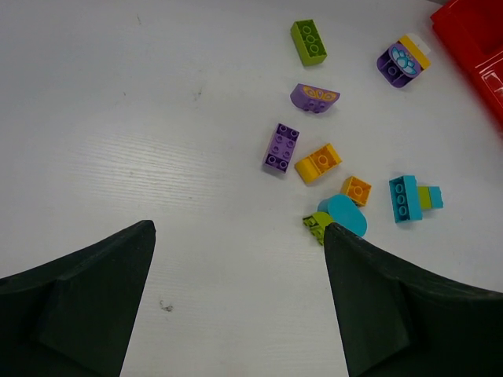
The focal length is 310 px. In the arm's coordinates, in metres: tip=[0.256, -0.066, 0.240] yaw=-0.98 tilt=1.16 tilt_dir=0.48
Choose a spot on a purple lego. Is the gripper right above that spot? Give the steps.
Purple lego: at (310, 98)
Going straight down, the gripper lands at: (196, 255)
Error right in the image ≈ 0.139 m
Error up in the image ≈ 0.209 m
Image right, in the arm's axes = (cos(yaw), sin(yaw)) = (cos(-0.98), sin(-0.98)) = (0.557, -0.830)
Image up, in the arm's axes = (-sin(yaw), cos(yaw)) = (0.830, 0.557)
Move = error right × image right + error up × image up = 0.139 × (0.557, -0.830) + 0.209 × (0.830, 0.557) = (0.251, 0.001) m
Target = tip + move = (0.256, -0.066) + (0.251, 0.001) = (0.507, -0.065) m
Distance to move = √(0.251² + 0.001²) = 0.251 m
Lined up (within 0.02 m)? 0.251 ≥ 0.02, so no
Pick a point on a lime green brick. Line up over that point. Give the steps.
Lime green brick: at (423, 190)
Going straight down, the gripper lands at: (196, 255)
Error right in the image ≈ 0.305 m
Error up in the image ≈ 0.093 m
Image right, in the arm's axes = (cos(yaw), sin(yaw)) = (cos(-0.98), sin(-0.98)) = (0.557, -0.830)
Image up, in the arm's axes = (-sin(yaw), cos(yaw)) = (0.830, 0.557)
Move = error right × image right + error up × image up = 0.305 × (0.557, -0.830) + 0.093 × (0.830, 0.557) = (0.247, -0.201) m
Target = tip + move = (0.256, -0.066) + (0.247, -0.201) = (0.503, -0.267) m
Distance to move = √(0.247² + (-0.201)²) = 0.318 m
Lined up before the move (within 0.02 m)? 0.318 ≥ 0.02, so no
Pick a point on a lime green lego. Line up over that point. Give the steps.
Lime green lego: at (310, 46)
Going straight down, the gripper lands at: (196, 255)
Error right in the image ≈ 0.146 m
Error up in the image ≈ 0.301 m
Image right, in the arm's axes = (cos(yaw), sin(yaw)) = (cos(-0.98), sin(-0.98)) = (0.557, -0.830)
Image up, in the arm's axes = (-sin(yaw), cos(yaw)) = (0.830, 0.557)
Move = error right × image right + error up × image up = 0.146 × (0.557, -0.830) + 0.301 × (0.830, 0.557) = (0.331, 0.046) m
Target = tip + move = (0.256, -0.066) + (0.331, 0.046) = (0.587, -0.020) m
Distance to move = √(0.331² + 0.046²) = 0.334 m
Lined up before the move (within 0.02 m)? 0.334 ≥ 0.02, so no
